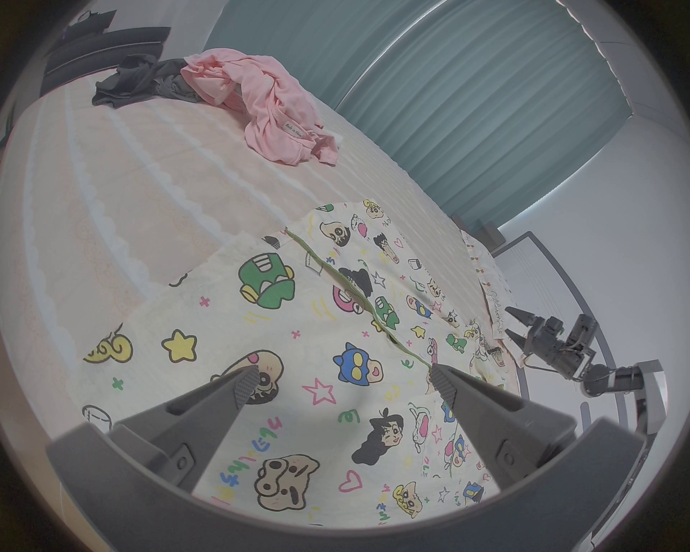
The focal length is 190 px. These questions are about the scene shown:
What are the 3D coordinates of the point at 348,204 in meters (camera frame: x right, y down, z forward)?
(0.007, -0.125, 0.312)

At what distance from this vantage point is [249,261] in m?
0.146

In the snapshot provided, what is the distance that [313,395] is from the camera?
0.411 feet

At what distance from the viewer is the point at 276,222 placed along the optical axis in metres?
0.201

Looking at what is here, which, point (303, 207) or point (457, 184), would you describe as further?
point (457, 184)

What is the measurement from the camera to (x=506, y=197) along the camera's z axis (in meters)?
1.176

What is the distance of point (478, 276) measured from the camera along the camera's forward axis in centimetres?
75.9

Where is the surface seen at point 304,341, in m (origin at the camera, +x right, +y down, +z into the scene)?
(-0.032, 0.053, 0.145)

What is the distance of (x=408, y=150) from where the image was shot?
119.3 cm

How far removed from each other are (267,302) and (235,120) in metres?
0.373

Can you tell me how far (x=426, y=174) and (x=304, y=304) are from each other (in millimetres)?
1540

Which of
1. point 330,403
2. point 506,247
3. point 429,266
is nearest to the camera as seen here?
point 330,403

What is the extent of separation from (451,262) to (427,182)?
1.051 metres

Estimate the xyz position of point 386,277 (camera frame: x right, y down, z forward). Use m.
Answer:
(0.062, 0.002, 0.273)

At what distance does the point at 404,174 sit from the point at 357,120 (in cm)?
64.1

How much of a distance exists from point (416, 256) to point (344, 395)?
0.336 meters

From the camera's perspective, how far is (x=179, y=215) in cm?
13.2

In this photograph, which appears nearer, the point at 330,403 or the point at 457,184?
the point at 330,403

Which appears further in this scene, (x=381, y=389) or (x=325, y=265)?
(x=325, y=265)

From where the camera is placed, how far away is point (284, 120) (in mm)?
241

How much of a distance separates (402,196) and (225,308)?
656 mm

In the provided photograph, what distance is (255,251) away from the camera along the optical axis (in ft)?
0.500

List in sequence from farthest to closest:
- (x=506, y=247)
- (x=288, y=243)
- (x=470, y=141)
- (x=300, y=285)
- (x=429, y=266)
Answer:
(x=506, y=247)
(x=470, y=141)
(x=429, y=266)
(x=288, y=243)
(x=300, y=285)
